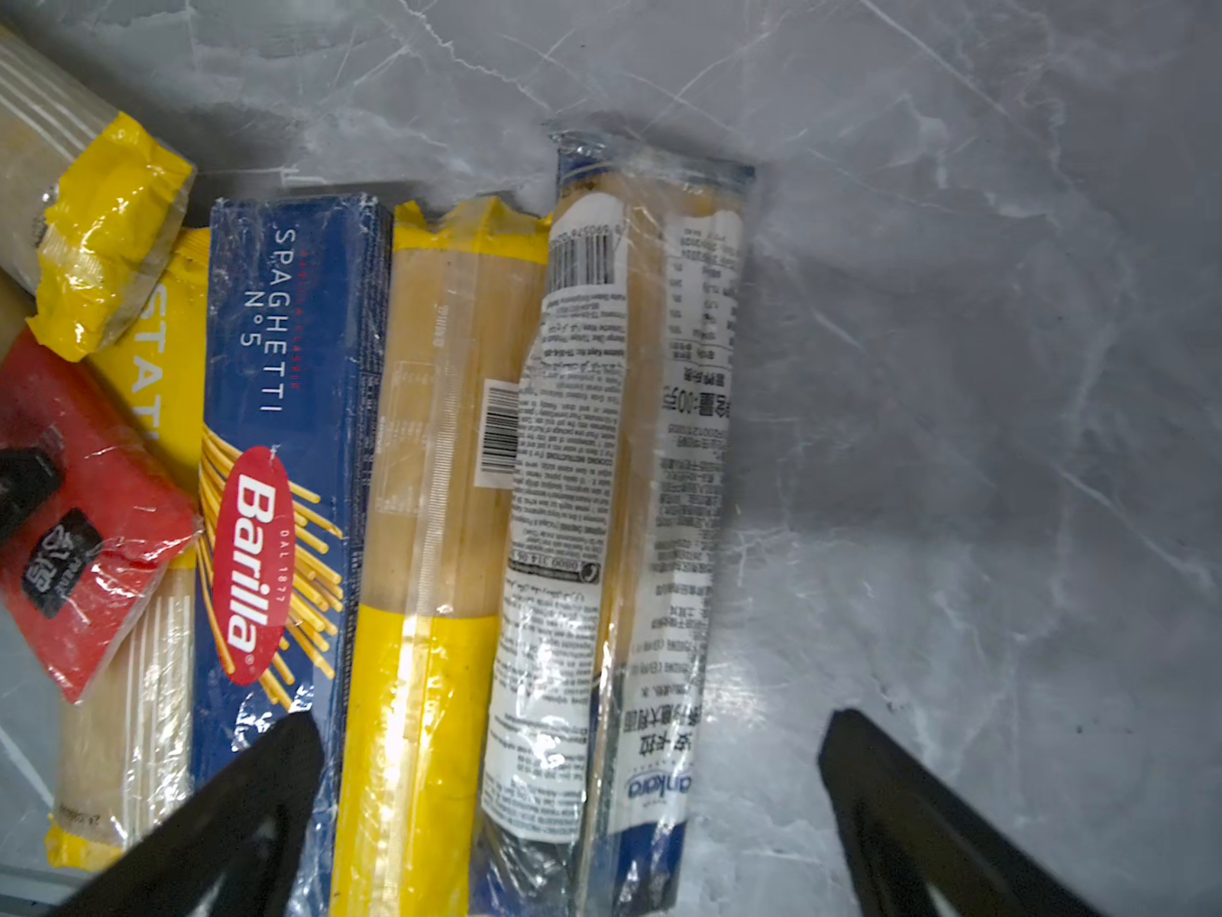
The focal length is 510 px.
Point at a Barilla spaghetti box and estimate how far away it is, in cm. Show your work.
Location: (299, 256)
Edge pixels: (199, 549), (361, 556)
Apparent size = sqrt((361 - 199)^2 + (556 - 549)^2) = 162 px
True size: about 6.5 cm
Distance from the camera = focal length * true size / apparent size = 510 * 6.5 / 162 = 20.5 cm
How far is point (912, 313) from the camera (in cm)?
19.7
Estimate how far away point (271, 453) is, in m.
0.197
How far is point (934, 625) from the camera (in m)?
0.194
